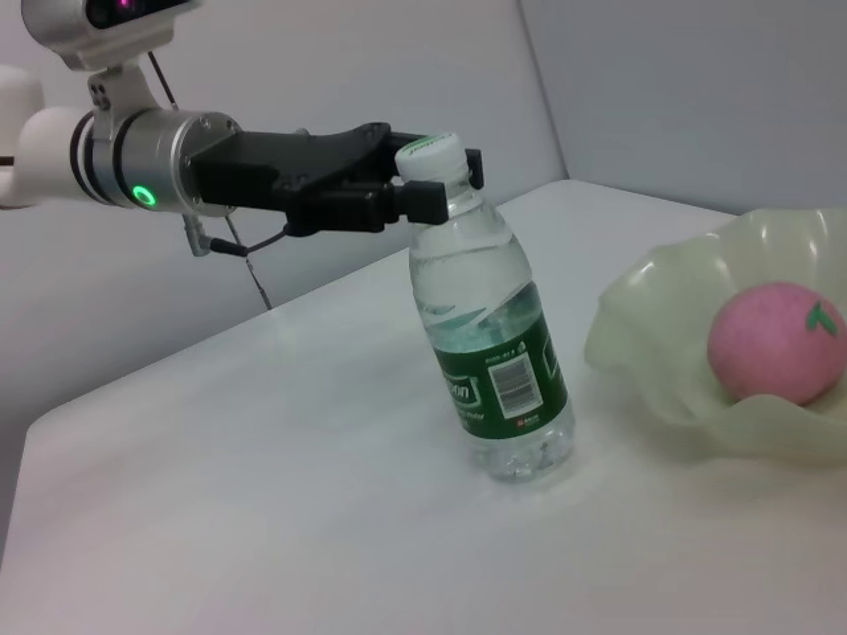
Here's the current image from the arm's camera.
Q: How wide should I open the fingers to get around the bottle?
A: 5.8 centimeters
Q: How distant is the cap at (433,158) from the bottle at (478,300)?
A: 6.9 centimeters
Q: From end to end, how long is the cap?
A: 3.1 centimeters
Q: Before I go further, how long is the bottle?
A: 17.9 centimeters
